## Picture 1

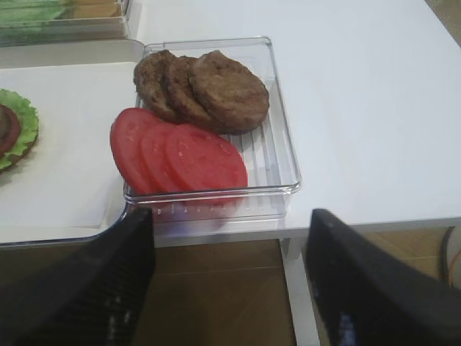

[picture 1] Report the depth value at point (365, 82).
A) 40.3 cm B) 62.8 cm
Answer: A
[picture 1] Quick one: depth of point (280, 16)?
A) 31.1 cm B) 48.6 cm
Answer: B
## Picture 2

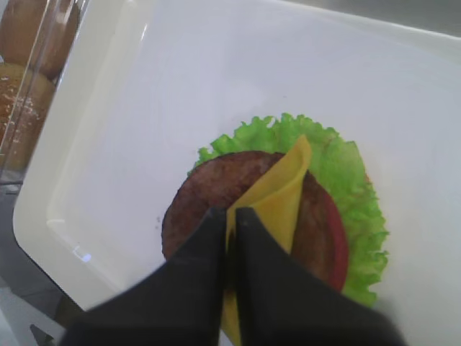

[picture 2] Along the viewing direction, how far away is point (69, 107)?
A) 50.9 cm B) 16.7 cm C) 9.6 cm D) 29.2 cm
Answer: D
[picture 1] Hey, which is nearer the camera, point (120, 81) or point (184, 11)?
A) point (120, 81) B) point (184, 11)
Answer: A
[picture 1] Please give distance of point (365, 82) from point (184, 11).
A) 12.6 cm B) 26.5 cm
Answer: B
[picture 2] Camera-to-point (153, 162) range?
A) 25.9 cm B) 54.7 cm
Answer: A
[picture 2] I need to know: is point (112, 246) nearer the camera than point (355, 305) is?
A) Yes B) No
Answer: B
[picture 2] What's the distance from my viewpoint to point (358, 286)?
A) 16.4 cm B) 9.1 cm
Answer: A
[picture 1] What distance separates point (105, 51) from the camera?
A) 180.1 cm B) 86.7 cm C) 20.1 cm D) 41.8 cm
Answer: D
